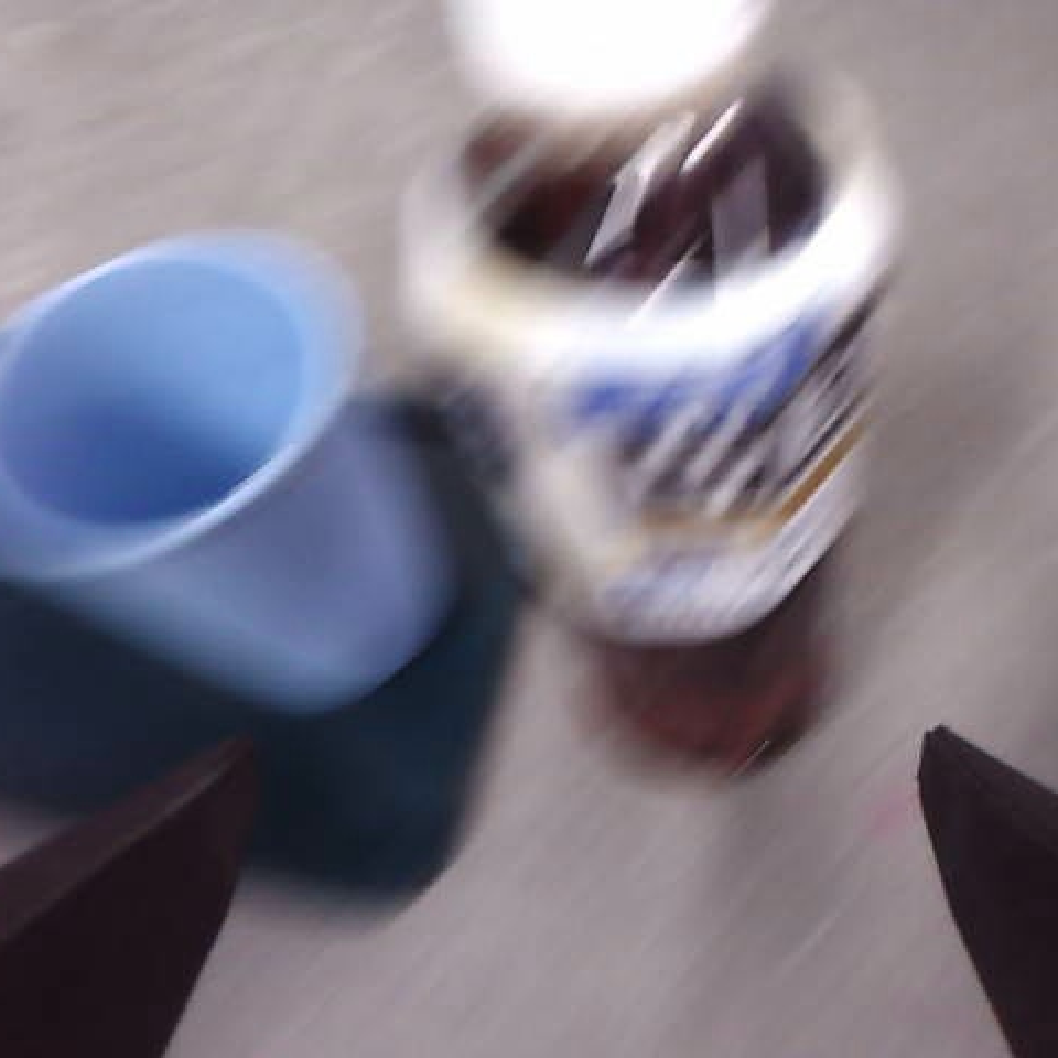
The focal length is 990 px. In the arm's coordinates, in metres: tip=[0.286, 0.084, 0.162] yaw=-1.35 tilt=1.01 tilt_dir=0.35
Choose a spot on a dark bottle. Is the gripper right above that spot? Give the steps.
Dark bottle: pixel (682, 422)
Going straight down, the gripper lands at: (700, 992)
Gap right in the image: about 0.014 m
Gap up in the image: about 0.033 m
Image right, in the arm's axes = (cos(yaw), sin(yaw)) = (cos(-1.35), sin(-1.35)) = (0.219, -0.976)
Image up, in the arm's axes = (-sin(yaw), cos(yaw)) = (0.976, 0.219)
Move = gap right * image right + gap up * image up = 0.014 * (0.219, -0.976) + 0.033 * (0.976, 0.219) = (0.035, -0.006) m
Target = tip + move = (0.286, 0.084) + (0.035, -0.006) = (0.321, 0.078) m
Length of the move = sqrt(0.035^2 + (-0.006)^2) = 0.036 m
Lined up (within 0.02 m)? 0.036 >= 0.02, so no
